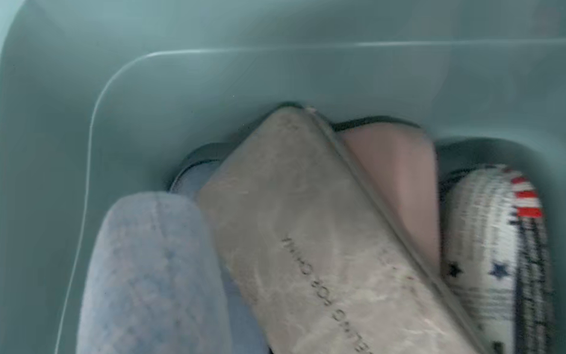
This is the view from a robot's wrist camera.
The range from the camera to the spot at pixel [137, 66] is 14 centimetres.
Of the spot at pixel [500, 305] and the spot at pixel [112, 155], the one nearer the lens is the spot at pixel [112, 155].
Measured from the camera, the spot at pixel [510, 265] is 20 centimetres away.
